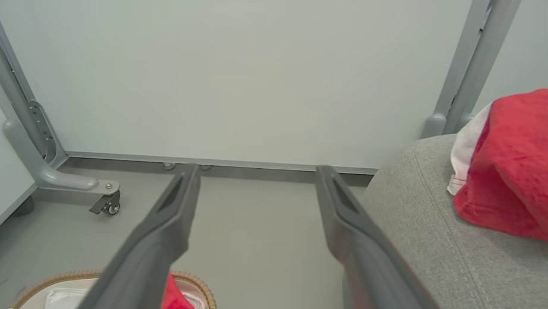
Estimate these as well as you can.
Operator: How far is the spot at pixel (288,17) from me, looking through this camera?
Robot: 54.1 cm
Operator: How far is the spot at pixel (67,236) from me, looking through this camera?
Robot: 64.0 cm
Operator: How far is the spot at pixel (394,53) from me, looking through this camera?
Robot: 57.0 cm
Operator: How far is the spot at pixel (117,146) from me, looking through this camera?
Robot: 74.6 cm
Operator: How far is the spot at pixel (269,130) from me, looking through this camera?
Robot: 68.6 cm
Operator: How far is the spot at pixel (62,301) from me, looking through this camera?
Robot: 40.5 cm
